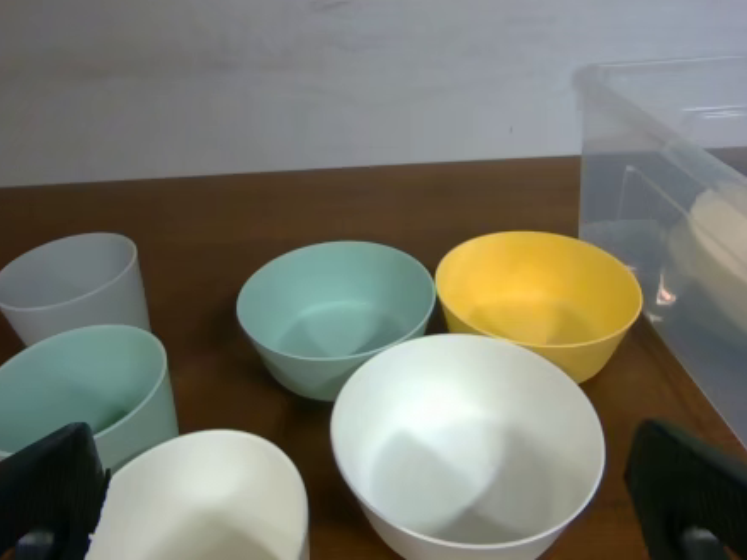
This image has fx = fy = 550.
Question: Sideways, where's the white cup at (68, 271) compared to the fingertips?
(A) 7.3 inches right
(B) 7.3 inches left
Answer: (B) 7.3 inches left

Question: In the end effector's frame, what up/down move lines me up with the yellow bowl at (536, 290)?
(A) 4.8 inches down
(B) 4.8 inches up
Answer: (A) 4.8 inches down

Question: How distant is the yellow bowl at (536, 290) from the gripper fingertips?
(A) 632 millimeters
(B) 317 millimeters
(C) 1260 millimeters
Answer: (B) 317 millimeters

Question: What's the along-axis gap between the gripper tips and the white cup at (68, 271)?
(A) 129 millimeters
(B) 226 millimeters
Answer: (B) 226 millimeters

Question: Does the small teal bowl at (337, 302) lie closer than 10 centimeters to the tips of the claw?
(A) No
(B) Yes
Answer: (A) No

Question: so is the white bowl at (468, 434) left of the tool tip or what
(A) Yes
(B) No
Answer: (B) No

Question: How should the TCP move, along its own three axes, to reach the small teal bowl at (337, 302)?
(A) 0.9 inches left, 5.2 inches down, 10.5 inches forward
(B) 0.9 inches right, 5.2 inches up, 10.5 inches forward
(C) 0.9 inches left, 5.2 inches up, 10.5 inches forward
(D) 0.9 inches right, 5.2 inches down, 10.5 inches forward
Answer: (A) 0.9 inches left, 5.2 inches down, 10.5 inches forward

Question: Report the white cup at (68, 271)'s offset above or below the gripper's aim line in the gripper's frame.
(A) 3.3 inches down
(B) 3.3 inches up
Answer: (A) 3.3 inches down

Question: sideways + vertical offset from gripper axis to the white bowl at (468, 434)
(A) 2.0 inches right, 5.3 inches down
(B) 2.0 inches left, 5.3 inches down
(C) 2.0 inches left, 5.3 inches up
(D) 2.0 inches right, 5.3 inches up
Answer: (A) 2.0 inches right, 5.3 inches down

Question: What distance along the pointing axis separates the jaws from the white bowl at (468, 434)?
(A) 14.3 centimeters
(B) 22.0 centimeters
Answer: (A) 14.3 centimeters

